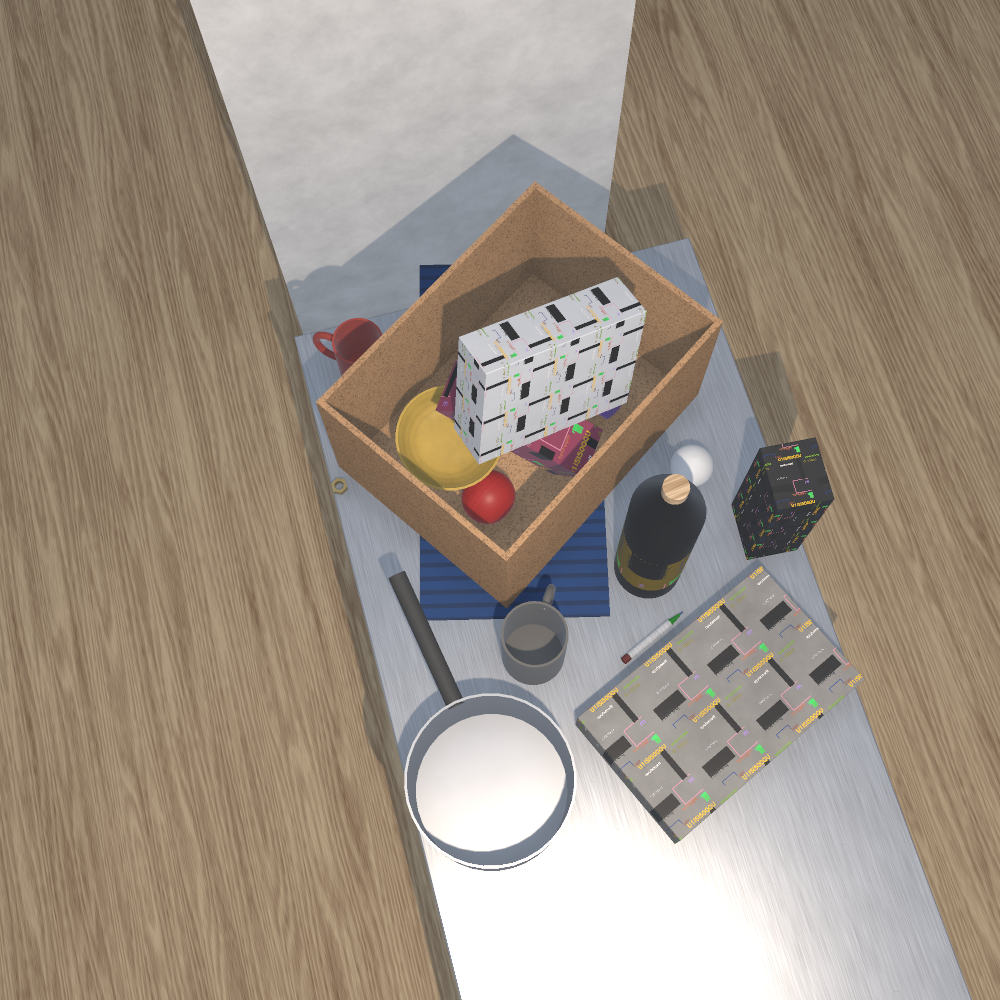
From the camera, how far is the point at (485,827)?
around 158 centimetres
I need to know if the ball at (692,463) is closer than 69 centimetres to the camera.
no
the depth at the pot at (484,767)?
around 161 centimetres
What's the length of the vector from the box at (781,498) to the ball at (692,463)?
around 20 centimetres
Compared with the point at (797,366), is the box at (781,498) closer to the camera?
yes
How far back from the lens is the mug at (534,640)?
around 166 centimetres
